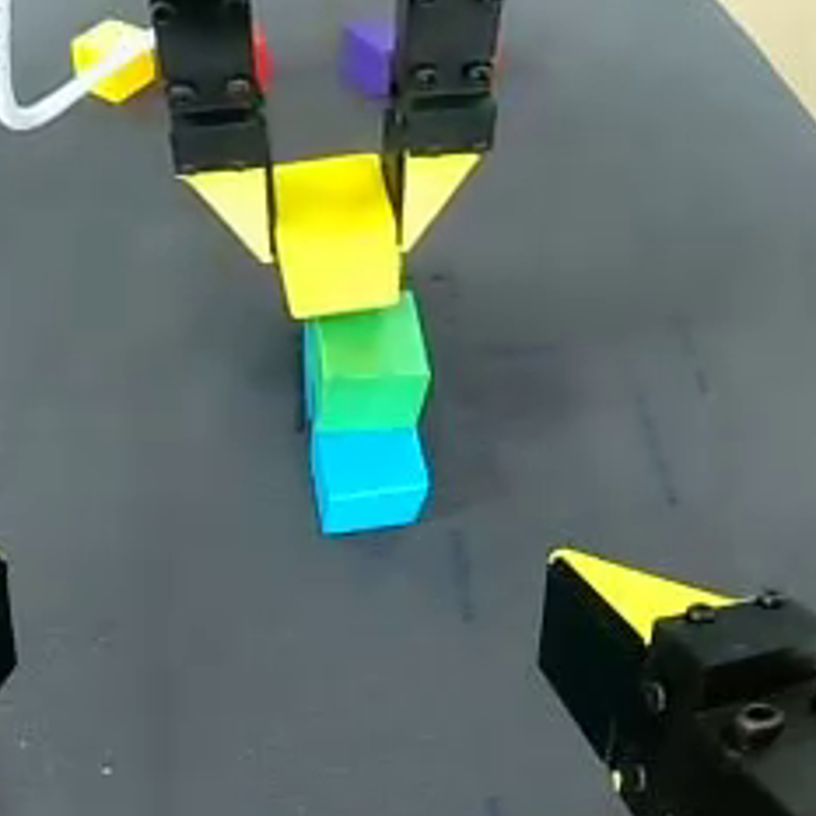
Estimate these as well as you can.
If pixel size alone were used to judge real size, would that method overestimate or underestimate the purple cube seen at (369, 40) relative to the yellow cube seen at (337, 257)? underestimate
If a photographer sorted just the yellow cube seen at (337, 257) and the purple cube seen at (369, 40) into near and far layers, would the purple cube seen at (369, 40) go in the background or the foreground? the background
